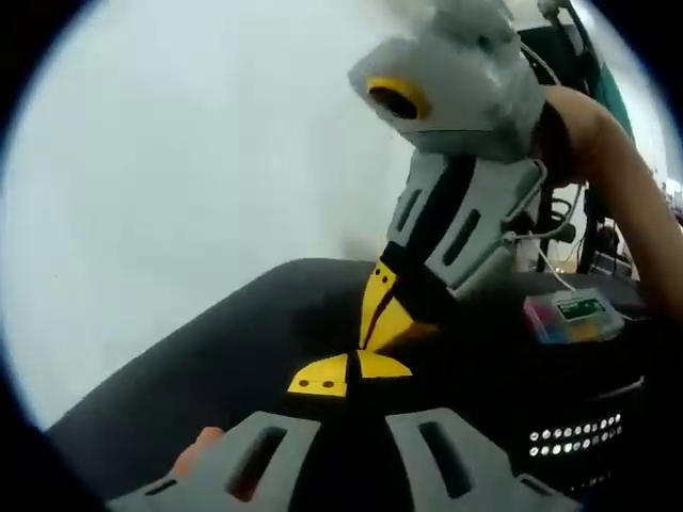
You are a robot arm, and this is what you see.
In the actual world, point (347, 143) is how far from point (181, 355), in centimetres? 61 centimetres
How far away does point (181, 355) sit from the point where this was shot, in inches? 7 inches
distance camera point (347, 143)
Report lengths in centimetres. 57 centimetres
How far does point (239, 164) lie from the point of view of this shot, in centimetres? 33 centimetres
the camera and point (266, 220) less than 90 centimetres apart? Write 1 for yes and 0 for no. 1
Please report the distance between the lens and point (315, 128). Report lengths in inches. 18 inches
